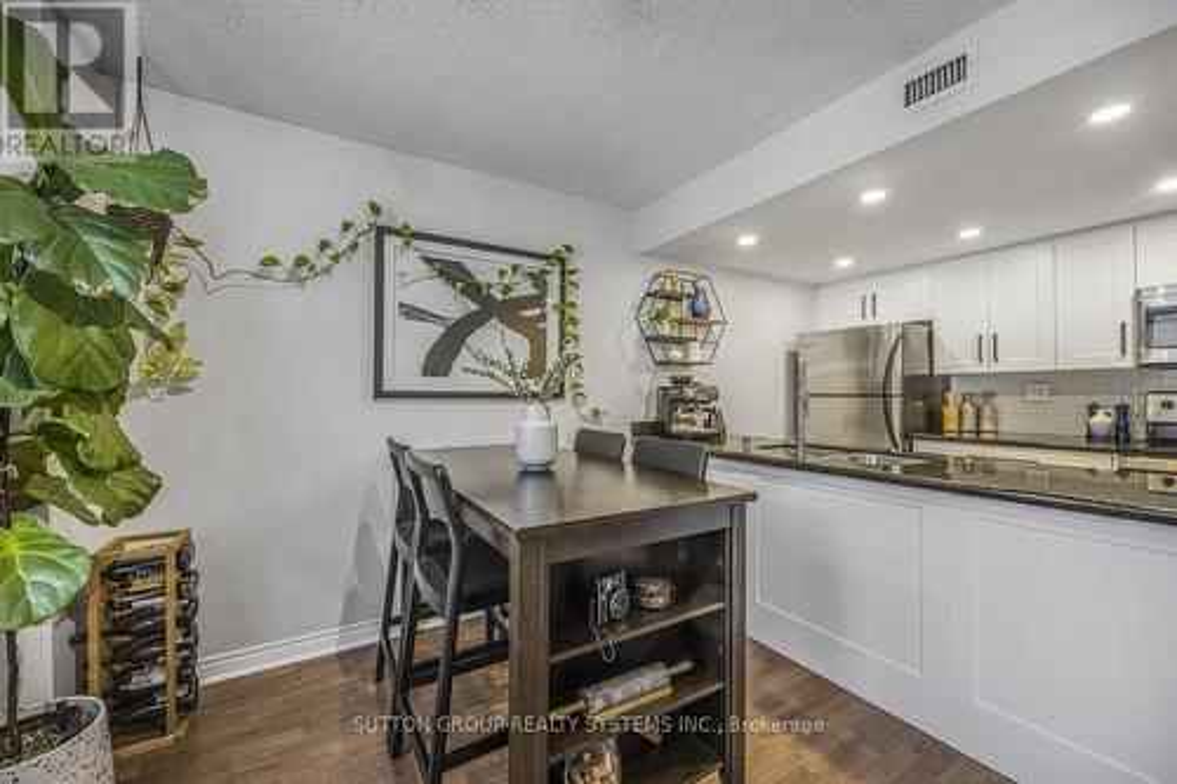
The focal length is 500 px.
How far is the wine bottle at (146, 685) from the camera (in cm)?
169.6
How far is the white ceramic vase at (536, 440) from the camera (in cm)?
185.1
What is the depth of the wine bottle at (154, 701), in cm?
170.0
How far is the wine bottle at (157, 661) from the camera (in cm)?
169.1
